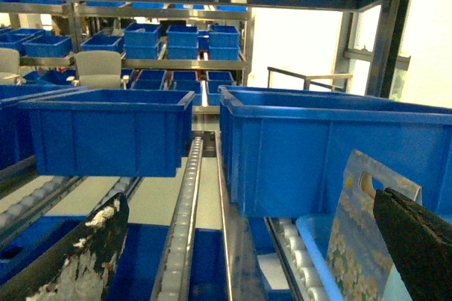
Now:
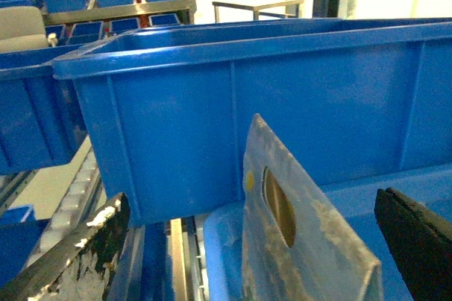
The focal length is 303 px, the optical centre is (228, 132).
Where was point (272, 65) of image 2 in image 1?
[355, 127]
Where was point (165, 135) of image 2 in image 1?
[283, 160]
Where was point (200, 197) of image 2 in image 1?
[294, 206]
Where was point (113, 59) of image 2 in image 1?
[268, 110]
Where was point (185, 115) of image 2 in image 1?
[298, 149]
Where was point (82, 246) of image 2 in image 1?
on the gripper
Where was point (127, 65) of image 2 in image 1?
[274, 116]
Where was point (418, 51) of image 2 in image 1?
[451, 132]
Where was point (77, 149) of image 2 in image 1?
[178, 168]
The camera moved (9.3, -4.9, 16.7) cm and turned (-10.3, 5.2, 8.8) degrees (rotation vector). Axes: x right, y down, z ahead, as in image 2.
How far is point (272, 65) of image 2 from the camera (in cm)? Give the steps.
In image 1: (355, 127)
Lens distortion: small
With the camera's turn undone = (355, 127) rotated by (10.3, -5.2, -8.8) degrees = (320, 56)
Disparity in x = 320 - 272 = 48 px
Pixels from centre = 320 - 228 = 92 px
Depth = (focal length * move right - pixels from centre * move ahead) / disparity = (303 * 9.3 - 92 * 16.7) / 48 = (2817.9 - 1536.4) / 48 = 1281.5 / 48 = 26.7 cm
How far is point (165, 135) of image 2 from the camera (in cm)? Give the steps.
In image 1: (283, 160)
Lens distortion: small
With the camera's turn undone = (283, 160) rotated by (10.3, -5.2, -8.8) degrees = (255, 99)
Disparity in x = 255 - 165 = 90 px
Pixels from centre = 255 - 228 = 27 px
Depth = (focal length * move right - pixels from centre * move ahead) / disparity = (303 * 9.3 - 27 * 16.7) / 90 = (2817.9 - 450.9) / 90 = 2367 / 90 = 26.3 cm
